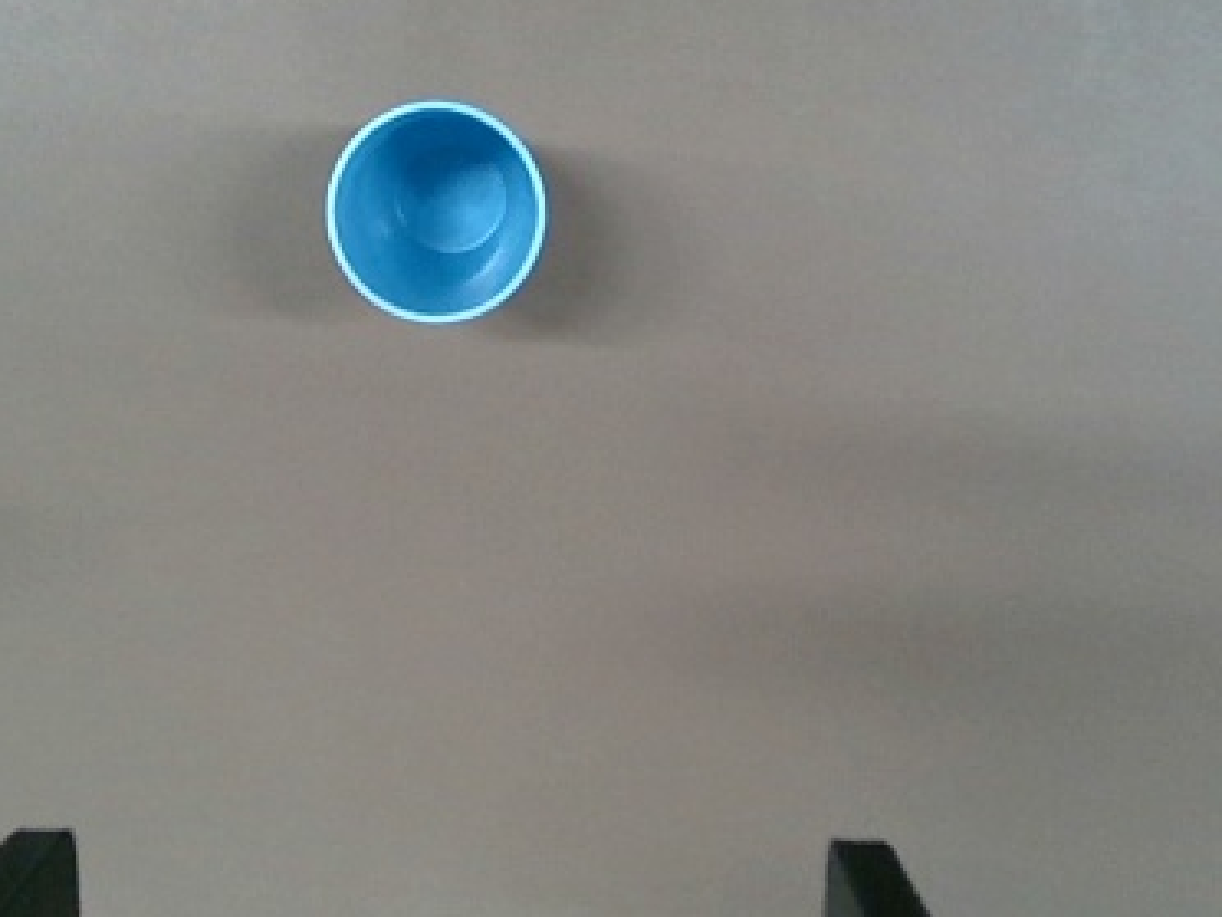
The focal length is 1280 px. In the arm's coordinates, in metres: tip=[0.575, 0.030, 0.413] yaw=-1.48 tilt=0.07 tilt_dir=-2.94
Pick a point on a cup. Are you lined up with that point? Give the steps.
Cup: at (438, 215)
Where the gripper would land: (506, 367)
Offset right in the image ≈ -0.029 m
Offset up in the image ≈ 0.068 m
Image right, in the arm's axes = (cos(yaw), sin(yaw)) = (cos(-1.48), sin(-1.48)) = (0.091, -0.996)
Image up, in the arm's axes = (-sin(yaw), cos(yaw)) = (0.996, 0.091)
Move = offset right × image right + offset up × image up = -0.029 × (0.091, -0.996) + 0.068 × (0.996, 0.091) = (0.065, 0.035) m
New position = tip + move = (0.575, 0.030) + (0.065, 0.035) = (0.640, 0.065) m
Length of the move = √(0.065² + 0.035²) = 0.074 m
Lined up (within 0.02 m)? 0.074 ≥ 0.02, so no
